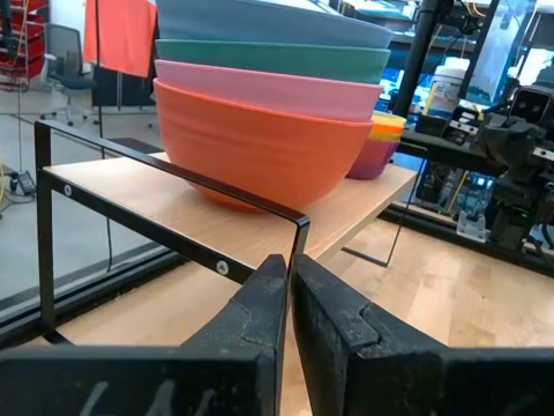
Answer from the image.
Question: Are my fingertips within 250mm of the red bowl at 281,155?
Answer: Yes

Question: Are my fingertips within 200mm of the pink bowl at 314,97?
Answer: Yes

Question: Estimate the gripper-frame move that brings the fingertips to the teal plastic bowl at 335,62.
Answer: Right by 29mm, then up by 62mm, then forward by 105mm

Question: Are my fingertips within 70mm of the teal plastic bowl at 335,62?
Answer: No

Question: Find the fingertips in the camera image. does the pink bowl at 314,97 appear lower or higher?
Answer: Higher

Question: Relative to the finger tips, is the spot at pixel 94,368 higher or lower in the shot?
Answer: Lower

